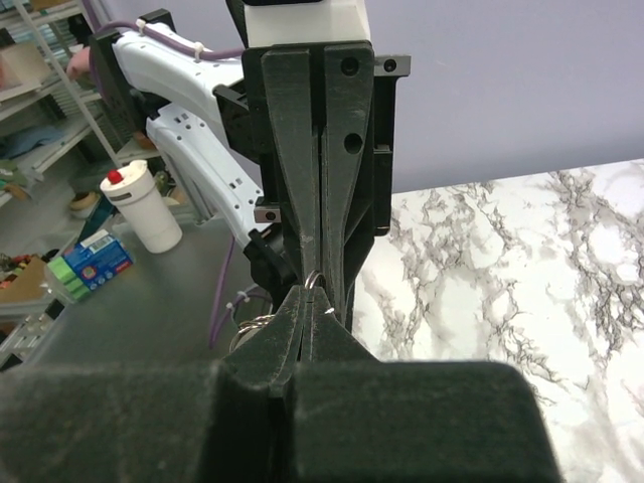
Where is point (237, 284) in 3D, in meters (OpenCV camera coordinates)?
(-0.144, 0.067, 0.656)

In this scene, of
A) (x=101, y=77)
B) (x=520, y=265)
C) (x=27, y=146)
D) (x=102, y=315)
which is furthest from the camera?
(x=27, y=146)

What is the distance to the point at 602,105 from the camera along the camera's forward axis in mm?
637

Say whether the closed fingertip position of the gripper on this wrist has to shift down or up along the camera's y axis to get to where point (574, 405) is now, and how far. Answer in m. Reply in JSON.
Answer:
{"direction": "down", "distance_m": 0.142}

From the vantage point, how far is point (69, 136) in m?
2.28

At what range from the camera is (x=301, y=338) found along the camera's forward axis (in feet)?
0.31

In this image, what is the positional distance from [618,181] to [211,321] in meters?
0.67

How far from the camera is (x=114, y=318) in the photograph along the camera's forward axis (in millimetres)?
666

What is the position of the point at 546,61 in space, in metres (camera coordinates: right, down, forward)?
(0.344, -0.281, 0.604)

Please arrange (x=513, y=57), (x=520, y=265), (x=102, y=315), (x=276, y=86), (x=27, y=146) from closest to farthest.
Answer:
(x=276, y=86), (x=520, y=265), (x=513, y=57), (x=102, y=315), (x=27, y=146)

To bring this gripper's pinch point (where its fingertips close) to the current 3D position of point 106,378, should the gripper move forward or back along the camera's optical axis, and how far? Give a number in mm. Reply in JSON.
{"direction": "back", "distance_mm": 115}

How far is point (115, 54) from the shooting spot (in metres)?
0.42

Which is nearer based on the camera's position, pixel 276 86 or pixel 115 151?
pixel 276 86

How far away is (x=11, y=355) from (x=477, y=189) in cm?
82.0

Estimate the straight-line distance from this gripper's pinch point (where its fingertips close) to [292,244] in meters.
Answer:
0.04

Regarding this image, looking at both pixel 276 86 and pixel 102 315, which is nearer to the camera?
pixel 276 86

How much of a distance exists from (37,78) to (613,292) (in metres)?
2.71

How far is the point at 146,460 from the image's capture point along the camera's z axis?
2.9 centimetres

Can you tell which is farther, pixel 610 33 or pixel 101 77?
pixel 610 33

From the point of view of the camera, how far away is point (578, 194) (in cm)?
62.1

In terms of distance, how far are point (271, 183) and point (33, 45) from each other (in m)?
2.67

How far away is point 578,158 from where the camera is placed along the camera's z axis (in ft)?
2.29

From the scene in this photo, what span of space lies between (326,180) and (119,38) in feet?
1.22

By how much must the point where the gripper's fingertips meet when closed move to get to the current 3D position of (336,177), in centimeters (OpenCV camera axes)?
(1.1, -4.8, 2.2)

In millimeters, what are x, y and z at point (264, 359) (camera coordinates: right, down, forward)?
(-12, 24, 81)

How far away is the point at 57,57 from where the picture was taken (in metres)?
2.16

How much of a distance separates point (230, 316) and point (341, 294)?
18.49 inches
